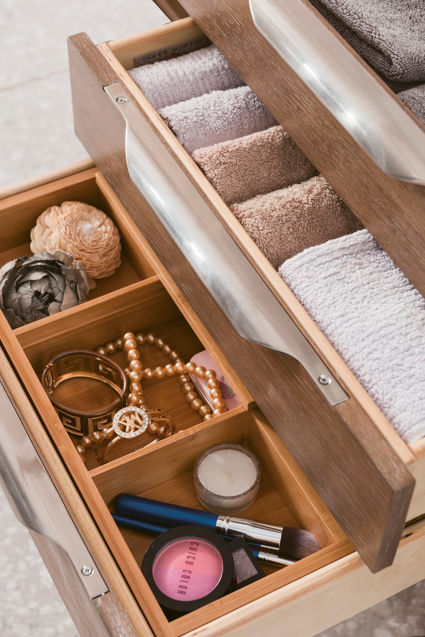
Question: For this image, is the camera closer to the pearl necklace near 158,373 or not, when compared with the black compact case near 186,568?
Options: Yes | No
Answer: No

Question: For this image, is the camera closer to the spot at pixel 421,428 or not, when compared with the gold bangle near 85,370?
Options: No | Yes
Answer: Yes

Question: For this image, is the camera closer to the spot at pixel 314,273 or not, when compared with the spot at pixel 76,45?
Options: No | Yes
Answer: Yes

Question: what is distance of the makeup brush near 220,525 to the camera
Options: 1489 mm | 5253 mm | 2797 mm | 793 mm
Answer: 793 mm

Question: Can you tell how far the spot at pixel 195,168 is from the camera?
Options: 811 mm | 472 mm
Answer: 811 mm

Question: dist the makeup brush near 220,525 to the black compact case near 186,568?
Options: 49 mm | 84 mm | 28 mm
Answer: 49 mm

